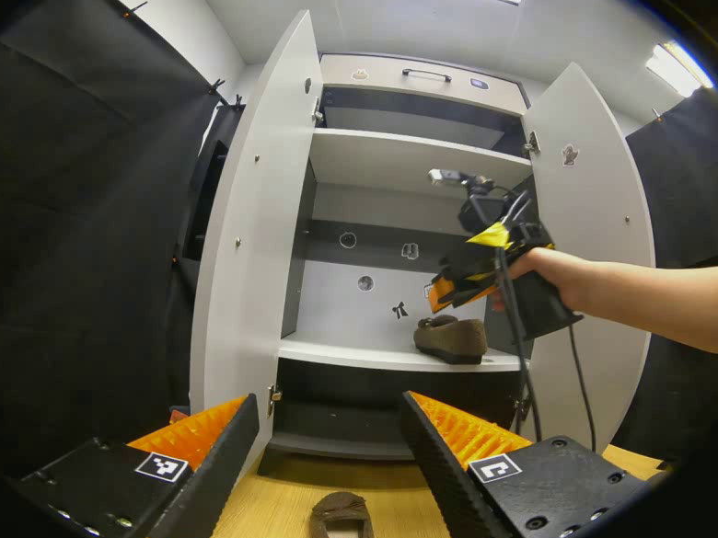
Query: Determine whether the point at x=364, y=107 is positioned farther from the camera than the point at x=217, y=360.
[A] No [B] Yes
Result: [B]
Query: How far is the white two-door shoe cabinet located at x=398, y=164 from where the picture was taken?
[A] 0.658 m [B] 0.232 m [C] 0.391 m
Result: [A]
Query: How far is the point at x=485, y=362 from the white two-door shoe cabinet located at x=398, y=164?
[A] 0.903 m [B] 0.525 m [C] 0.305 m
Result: [B]
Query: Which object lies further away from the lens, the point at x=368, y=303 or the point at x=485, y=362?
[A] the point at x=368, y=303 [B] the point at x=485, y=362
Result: [A]
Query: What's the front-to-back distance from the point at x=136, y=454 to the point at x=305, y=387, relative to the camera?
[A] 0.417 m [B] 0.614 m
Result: [B]
